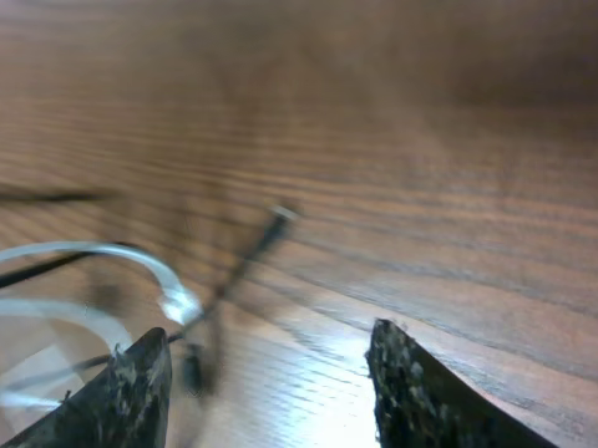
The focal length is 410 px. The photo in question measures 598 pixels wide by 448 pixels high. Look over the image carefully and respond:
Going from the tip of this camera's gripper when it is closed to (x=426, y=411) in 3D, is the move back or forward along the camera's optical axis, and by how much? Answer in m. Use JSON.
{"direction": "back", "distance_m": 0.027}

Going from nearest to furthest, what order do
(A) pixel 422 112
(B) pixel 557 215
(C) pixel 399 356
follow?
1. (C) pixel 399 356
2. (B) pixel 557 215
3. (A) pixel 422 112

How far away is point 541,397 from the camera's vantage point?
0.569 feet

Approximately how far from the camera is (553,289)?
172 mm

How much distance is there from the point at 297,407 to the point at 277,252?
85 millimetres

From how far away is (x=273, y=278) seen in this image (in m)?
0.225

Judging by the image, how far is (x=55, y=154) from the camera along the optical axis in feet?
1.009

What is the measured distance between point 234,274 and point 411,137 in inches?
4.78

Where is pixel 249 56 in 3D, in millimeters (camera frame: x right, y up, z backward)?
(-29, 96, -230)

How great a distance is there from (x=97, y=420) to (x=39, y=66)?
0.352 meters

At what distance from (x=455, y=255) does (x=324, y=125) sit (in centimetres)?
9.0

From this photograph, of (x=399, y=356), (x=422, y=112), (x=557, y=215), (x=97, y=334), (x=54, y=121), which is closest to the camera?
(x=399, y=356)

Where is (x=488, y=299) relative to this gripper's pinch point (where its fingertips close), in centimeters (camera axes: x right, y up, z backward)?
(9.0, 0.2, -8.7)

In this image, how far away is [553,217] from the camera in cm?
17.1

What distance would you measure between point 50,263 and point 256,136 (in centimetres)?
21.2

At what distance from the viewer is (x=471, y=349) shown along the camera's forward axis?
0.604 feet

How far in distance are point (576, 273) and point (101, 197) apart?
0.921 ft

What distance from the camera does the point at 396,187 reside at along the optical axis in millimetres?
197

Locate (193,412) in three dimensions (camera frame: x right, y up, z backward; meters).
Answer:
(-0.067, -0.119, -0.250)

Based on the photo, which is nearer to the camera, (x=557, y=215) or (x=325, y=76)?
(x=557, y=215)

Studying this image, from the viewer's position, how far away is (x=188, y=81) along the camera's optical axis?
9.80 inches

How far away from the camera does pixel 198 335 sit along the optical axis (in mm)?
247

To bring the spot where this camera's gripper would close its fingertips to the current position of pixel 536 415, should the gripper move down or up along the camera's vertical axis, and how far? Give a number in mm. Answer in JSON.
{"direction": "down", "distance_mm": 44}

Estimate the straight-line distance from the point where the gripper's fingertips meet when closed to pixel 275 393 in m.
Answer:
0.144

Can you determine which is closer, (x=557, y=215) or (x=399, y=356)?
(x=399, y=356)

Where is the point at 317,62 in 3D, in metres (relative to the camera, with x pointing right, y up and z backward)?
(0.009, 0.084, -0.213)

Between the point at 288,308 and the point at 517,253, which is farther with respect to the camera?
the point at 288,308
